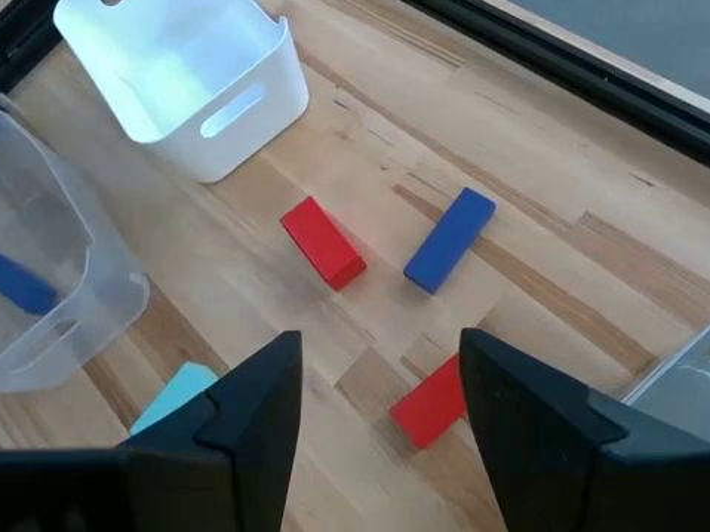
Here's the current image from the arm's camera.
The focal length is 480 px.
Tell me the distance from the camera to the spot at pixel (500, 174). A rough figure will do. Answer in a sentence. Seen from the camera, the spot at pixel (500, 174) lies at a depth of 14 inches.
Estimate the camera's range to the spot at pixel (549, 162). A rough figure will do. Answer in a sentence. From the lens, the spot at pixel (549, 162) is about 14 inches away.
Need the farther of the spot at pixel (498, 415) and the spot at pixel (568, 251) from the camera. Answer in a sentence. Of the spot at pixel (498, 415) and the spot at pixel (568, 251), the one with the larger depth is the spot at pixel (568, 251).
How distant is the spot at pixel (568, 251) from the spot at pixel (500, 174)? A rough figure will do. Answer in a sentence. The segment joining the spot at pixel (500, 174) and the spot at pixel (568, 251) has a length of 3 inches.
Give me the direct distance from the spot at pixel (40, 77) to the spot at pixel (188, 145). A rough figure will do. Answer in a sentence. The distance from the spot at pixel (40, 77) to the spot at pixel (188, 145) is 11 inches.
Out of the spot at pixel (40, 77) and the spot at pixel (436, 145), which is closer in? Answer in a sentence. Looking at the spot at pixel (40, 77) and the spot at pixel (436, 145), what sits nearer the lens is the spot at pixel (436, 145).
